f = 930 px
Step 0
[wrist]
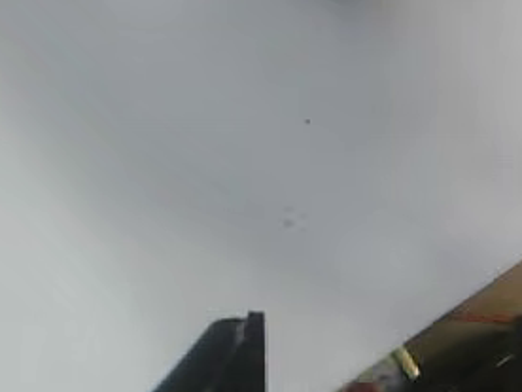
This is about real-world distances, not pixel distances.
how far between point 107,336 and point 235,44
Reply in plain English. I get 12.0 centimetres.
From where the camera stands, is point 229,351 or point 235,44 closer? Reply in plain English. I'd say point 229,351.
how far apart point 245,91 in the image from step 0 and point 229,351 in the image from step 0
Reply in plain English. My estimate is 26.6 centimetres.
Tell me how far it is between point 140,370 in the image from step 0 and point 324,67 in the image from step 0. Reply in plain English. The distance is about 13.4 centimetres.
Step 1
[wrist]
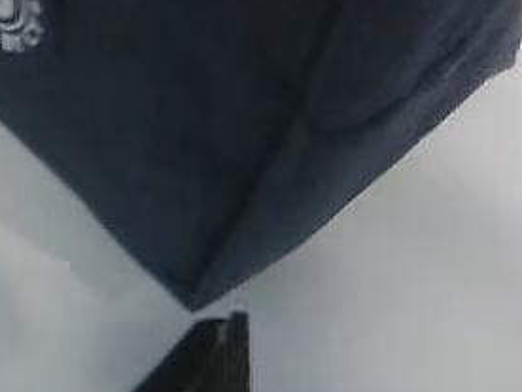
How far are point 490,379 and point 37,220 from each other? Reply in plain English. 14.6 centimetres or so.
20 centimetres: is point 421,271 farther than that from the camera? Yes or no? yes
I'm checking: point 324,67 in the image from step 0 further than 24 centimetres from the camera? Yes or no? yes
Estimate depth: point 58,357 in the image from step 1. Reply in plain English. Roughly 28.3 centimetres.
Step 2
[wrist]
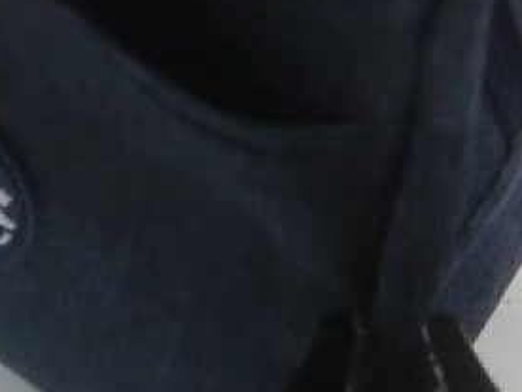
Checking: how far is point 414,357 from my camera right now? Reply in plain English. Maybe 10.3 centimetres.
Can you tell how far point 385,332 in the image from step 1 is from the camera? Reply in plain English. 28.5 centimetres from the camera.
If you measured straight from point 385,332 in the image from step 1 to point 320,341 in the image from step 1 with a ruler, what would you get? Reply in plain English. Around 2.0 centimetres, point to point.
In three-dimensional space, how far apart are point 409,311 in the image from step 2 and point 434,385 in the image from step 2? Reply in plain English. Approximately 1.0 centimetres.
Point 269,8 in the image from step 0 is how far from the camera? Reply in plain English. Somewhere near 37.1 centimetres.
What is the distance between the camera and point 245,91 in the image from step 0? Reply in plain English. 36.6 centimetres, roughly.
